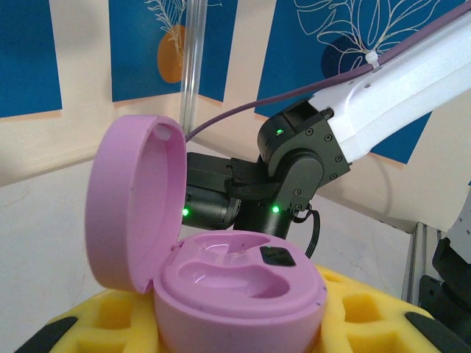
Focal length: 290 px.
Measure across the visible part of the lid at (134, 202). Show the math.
Real size ≈ 4.1 cm
Edges: (122, 289), (147, 115)
Apparent size = √((147 - 122)² + (289 - 115)²) = 176 px
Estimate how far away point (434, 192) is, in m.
0.660
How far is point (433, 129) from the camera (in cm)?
62.2
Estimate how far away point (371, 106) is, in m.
0.232
